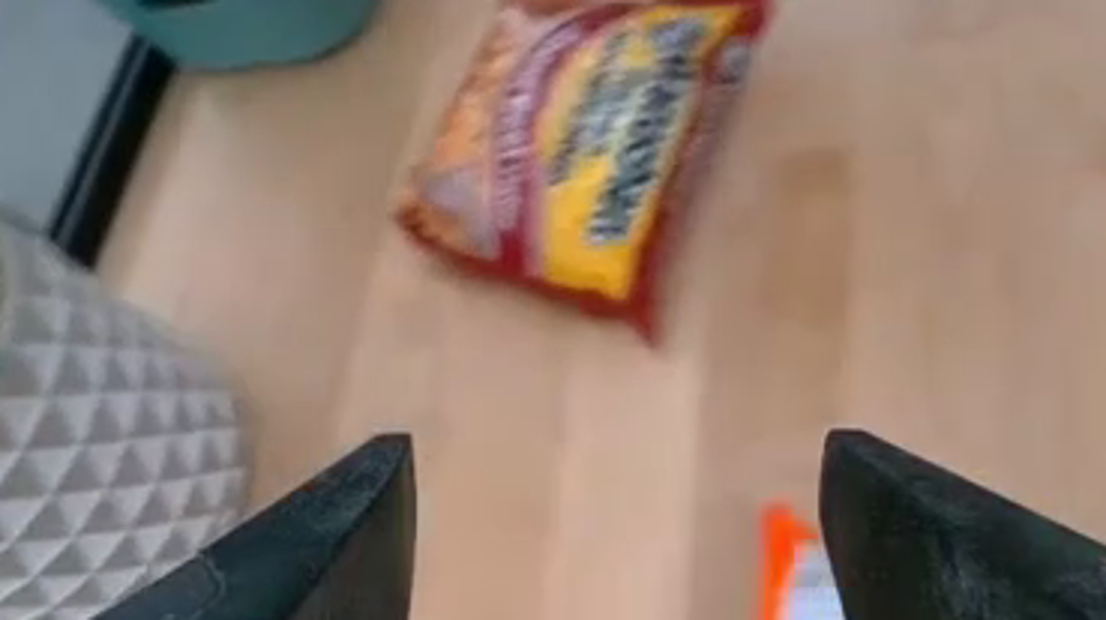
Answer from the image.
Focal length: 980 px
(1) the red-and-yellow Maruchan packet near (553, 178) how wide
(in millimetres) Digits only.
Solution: 94
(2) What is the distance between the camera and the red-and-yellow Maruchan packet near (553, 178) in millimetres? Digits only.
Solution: 339
